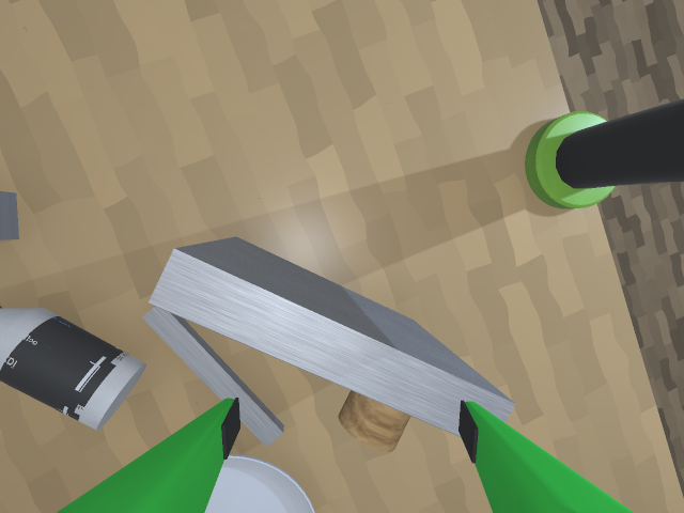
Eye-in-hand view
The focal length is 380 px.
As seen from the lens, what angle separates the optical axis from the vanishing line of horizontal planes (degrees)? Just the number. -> 82
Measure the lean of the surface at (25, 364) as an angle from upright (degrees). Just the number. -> 83
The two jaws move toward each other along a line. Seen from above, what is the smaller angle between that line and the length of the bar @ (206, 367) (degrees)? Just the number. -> 50
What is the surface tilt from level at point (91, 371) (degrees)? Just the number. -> 40
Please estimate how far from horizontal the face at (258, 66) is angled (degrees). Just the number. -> 0
